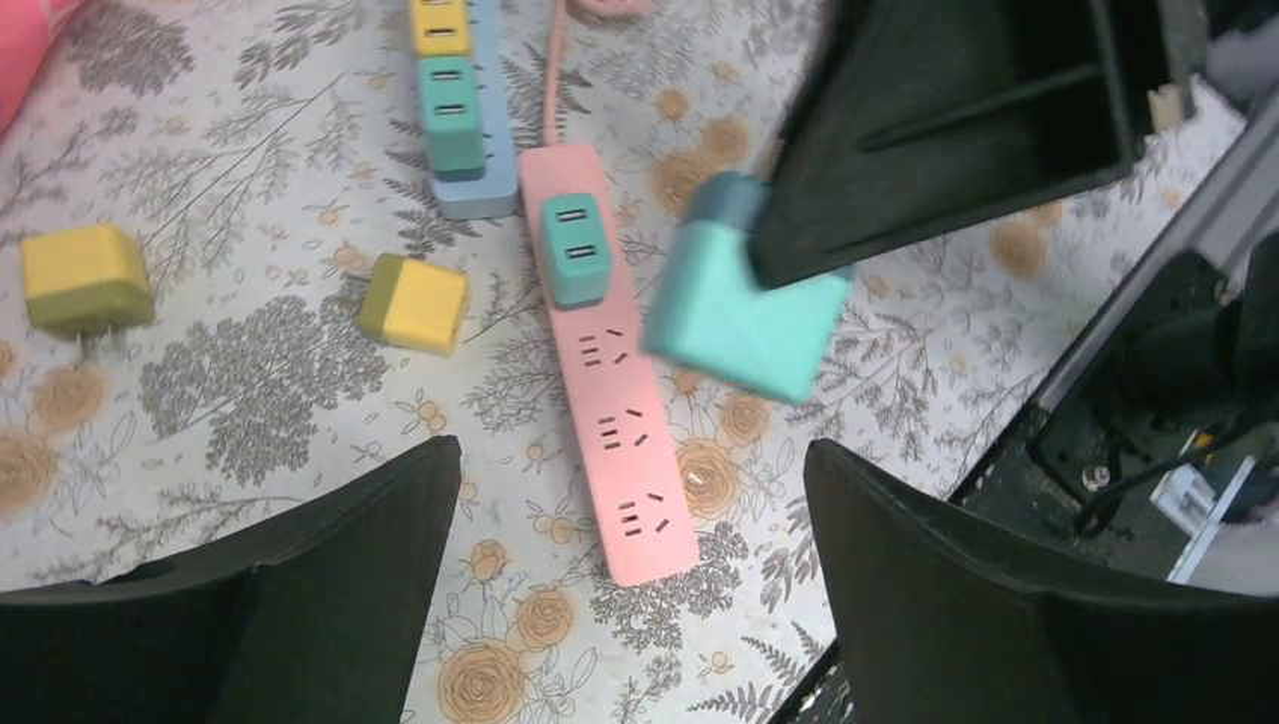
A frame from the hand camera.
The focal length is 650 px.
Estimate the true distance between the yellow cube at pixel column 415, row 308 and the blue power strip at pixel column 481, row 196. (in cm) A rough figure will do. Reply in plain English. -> The actual distance between the yellow cube at pixel column 415, row 308 and the blue power strip at pixel column 481, row 196 is close to 7 centimeters.
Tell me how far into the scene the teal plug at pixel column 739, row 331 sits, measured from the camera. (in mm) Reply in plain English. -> Looking through the camera, the teal plug at pixel column 739, row 331 is about 149 millimeters away.
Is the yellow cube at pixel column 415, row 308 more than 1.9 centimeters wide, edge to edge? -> yes
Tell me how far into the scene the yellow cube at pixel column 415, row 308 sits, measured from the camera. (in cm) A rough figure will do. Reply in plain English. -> From the viewpoint of this photo, the yellow cube at pixel column 415, row 308 is 32 centimeters away.
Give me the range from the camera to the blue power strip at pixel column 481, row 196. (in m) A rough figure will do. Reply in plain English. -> The blue power strip at pixel column 481, row 196 sits 0.34 meters from the camera.
